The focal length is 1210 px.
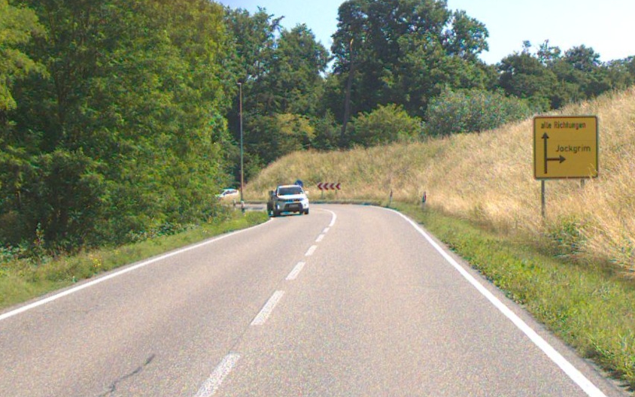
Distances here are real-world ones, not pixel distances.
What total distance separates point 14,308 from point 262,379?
6024 mm

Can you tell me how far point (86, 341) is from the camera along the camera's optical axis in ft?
37.1

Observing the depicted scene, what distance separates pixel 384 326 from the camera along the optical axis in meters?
12.5

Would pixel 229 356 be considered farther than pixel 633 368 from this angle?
Yes

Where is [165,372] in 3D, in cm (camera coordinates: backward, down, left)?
(-947, 128, 117)

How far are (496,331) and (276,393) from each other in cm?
409

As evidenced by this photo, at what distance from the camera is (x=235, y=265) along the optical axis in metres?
21.3

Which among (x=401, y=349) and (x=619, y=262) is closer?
(x=401, y=349)

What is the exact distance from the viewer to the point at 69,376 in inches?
374

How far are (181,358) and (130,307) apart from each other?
14.0 ft

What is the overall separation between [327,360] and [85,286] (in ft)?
26.0

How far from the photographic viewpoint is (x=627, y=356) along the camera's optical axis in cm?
960

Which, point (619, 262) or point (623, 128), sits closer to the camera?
point (619, 262)

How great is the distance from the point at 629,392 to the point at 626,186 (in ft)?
47.1

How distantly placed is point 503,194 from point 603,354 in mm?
29068

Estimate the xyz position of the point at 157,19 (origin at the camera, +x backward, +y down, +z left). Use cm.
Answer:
(-3575, -498, 464)

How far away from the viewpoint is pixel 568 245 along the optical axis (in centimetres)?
2320

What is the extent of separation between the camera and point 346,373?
31.5 ft

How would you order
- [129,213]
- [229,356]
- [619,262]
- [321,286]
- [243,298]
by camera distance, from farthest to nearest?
1. [129,213]
2. [619,262]
3. [321,286]
4. [243,298]
5. [229,356]

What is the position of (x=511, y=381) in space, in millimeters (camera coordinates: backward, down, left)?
(-9161, 1325, -1477)

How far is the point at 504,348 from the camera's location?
10.9 meters

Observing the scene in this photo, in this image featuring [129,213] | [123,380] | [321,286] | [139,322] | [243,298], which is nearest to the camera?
[123,380]

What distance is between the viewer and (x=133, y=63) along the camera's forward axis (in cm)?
3491
